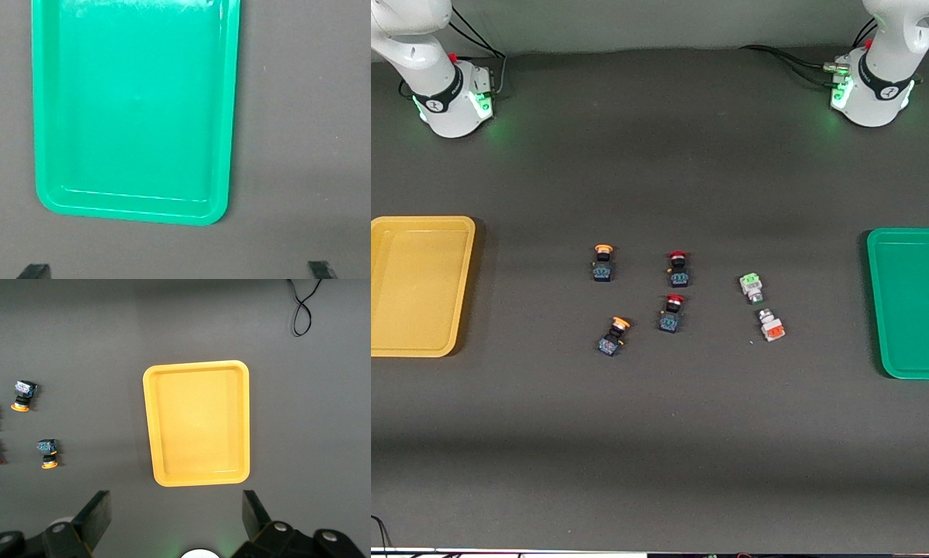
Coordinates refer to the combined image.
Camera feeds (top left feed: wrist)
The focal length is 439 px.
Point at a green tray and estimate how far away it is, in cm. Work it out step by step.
Location: (135, 93)
Edges: (32, 88), (235, 98)
Size in the image = sqrt((235 - 32)^2 + (98 - 88)^2) = 203 px
True size: about 26.8 cm
Depth = focal length * true size / size in the image = 439 * 26.8 / 203 = 58.0 cm
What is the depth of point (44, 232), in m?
0.647
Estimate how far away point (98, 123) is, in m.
0.605
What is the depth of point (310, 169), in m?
0.594
